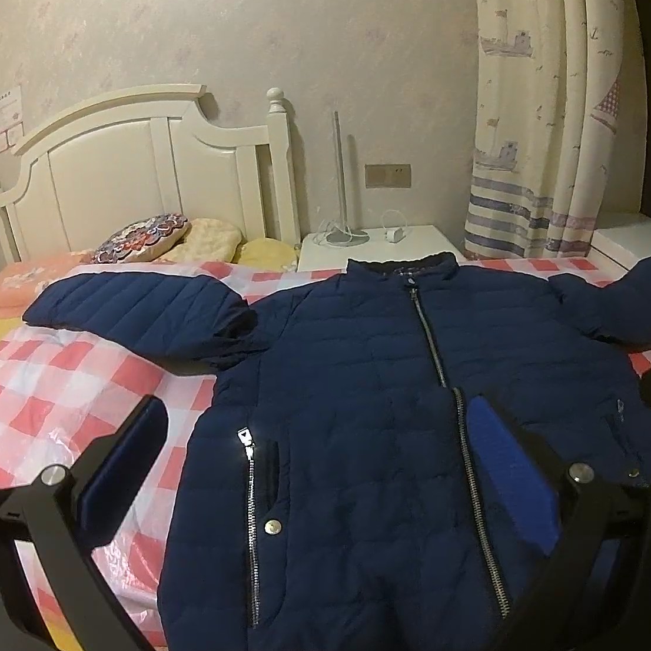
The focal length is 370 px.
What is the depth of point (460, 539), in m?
0.212
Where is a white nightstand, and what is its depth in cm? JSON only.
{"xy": [422, 242], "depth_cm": 121.2}
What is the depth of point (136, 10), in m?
0.956
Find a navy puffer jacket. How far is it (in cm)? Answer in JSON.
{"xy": [340, 521], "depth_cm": 24.3}
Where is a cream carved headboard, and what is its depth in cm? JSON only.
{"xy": [118, 159], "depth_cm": 120.5}
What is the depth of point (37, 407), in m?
0.324
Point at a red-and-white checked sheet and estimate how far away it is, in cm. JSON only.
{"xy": [49, 391], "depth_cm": 34.5}
